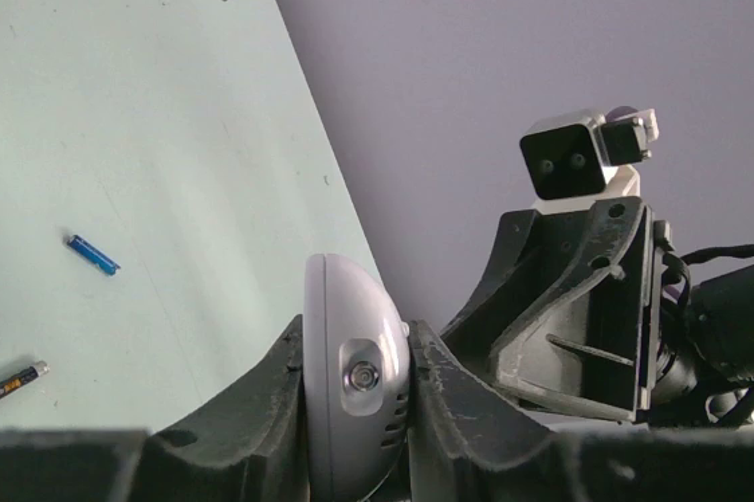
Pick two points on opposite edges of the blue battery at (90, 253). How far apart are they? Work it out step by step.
Actual size: about 4.0 cm
Edges: (71, 239), (114, 271)
Size in pixels = sqrt((114 - 71)^2 + (271 - 239)^2) = 54 px
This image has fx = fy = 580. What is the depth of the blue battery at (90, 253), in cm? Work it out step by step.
Distance = focal length * actual size / size in pixels = 580 * 4.0 / 54 = 43.0 cm
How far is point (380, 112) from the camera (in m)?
0.912
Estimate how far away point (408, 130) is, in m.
0.898
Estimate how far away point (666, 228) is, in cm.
27.2
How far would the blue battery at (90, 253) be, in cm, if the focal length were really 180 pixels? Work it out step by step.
Distance = focal length * actual size / size in pixels = 180 * 4.0 / 54 = 13.3 cm
